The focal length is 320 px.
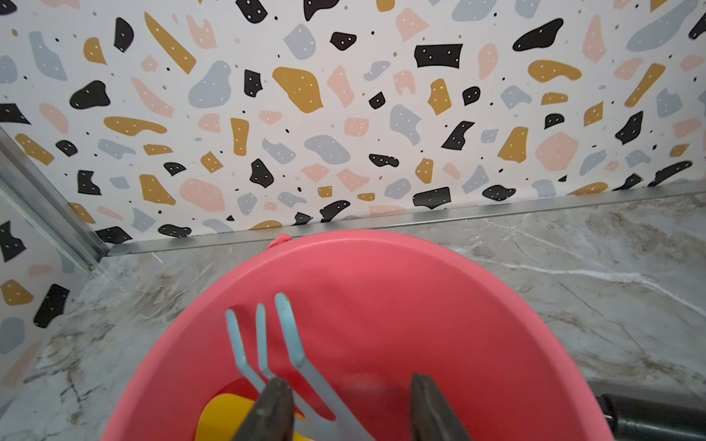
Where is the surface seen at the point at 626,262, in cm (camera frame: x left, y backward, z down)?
(-32.1, -37.4, 4.6)

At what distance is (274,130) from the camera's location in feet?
1.300

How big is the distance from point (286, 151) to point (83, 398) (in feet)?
1.082

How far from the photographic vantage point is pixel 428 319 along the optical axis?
8.54 inches

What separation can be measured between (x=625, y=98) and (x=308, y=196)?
0.422 meters

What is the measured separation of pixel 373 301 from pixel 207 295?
0.360ft

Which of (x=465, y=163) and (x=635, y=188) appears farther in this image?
(x=635, y=188)

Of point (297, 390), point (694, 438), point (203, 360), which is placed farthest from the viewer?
point (694, 438)

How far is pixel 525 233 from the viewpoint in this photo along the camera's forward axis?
0.417 m

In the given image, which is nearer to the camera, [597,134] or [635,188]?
[597,134]

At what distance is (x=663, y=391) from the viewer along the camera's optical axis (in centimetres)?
28.5

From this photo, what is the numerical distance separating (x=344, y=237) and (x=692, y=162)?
0.555 meters

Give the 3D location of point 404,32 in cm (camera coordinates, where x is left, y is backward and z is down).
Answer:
(-5.4, -33.2, -18.5)

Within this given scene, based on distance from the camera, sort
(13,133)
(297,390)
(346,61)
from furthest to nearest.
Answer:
(13,133), (346,61), (297,390)

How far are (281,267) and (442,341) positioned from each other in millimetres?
117

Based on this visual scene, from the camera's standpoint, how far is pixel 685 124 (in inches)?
16.21

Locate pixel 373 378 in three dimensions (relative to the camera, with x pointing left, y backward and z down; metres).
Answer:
(-0.019, -0.295, 0.135)

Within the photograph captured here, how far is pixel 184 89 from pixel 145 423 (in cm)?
31.9

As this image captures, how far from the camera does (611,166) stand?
0.452 m

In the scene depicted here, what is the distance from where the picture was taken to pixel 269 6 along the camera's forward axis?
0.310m

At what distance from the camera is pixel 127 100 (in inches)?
14.17

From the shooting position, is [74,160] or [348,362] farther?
[74,160]

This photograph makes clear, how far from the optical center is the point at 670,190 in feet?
1.491
